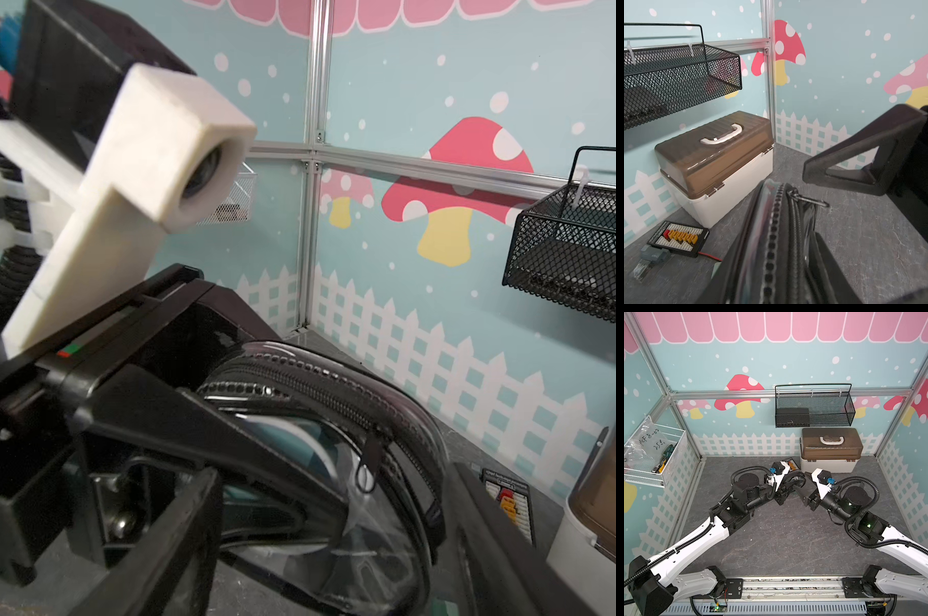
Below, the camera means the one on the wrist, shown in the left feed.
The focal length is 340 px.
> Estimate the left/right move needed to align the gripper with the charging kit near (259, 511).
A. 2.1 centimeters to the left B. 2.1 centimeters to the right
A.
